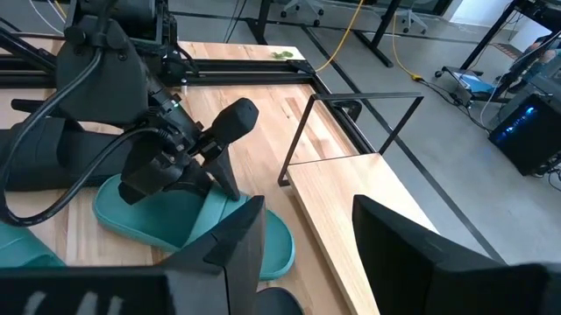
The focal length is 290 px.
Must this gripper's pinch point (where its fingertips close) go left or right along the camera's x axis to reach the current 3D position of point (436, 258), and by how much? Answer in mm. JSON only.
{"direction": "right", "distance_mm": 22}

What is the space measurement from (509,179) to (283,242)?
268.2 cm

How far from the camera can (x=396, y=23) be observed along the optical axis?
4156 mm

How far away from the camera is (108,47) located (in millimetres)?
203

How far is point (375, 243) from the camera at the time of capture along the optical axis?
0.283 feet

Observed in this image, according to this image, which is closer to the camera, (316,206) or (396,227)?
(396,227)

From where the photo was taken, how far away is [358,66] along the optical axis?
9.742 feet

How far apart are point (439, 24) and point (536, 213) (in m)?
3.904

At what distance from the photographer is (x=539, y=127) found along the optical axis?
2.333 metres

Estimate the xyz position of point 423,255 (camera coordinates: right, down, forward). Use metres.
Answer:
(0.031, 0.022, 0.063)

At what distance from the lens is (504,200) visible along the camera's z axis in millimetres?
2118

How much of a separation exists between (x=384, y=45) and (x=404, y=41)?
19.60 inches

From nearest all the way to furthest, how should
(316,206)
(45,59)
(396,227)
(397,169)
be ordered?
(396,227)
(316,206)
(45,59)
(397,169)

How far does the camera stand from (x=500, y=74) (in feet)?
11.487

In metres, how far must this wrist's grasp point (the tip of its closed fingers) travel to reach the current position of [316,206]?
0.310

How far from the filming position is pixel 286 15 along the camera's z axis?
3.337 metres

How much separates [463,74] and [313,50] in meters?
1.705

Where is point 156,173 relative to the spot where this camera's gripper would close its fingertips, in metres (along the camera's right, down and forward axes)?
(-0.132, -0.004, 0.157)

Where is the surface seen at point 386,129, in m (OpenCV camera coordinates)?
(0.821, -0.238, 2.354)

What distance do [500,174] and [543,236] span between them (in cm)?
55.7

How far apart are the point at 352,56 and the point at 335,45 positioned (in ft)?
0.773

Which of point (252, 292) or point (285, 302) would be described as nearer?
point (252, 292)

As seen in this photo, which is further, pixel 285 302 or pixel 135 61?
pixel 285 302

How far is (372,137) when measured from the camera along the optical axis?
2.222m

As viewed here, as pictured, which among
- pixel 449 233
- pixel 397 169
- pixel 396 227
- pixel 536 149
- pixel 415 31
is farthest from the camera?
pixel 415 31

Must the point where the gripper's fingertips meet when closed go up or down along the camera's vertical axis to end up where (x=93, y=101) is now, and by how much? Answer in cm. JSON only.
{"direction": "up", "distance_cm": 6.1}

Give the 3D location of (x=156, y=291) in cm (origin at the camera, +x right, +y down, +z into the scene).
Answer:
(-1.7, 1.8, 3.7)
